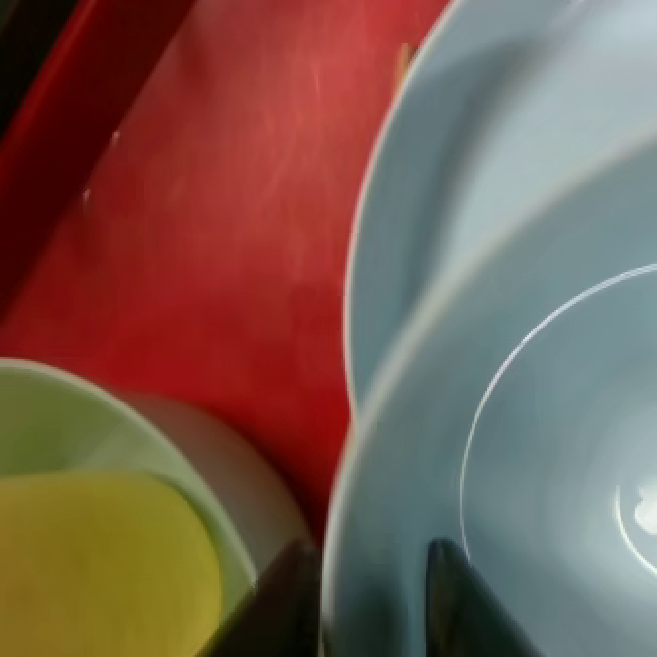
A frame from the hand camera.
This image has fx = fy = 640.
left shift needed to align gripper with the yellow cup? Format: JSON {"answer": true}
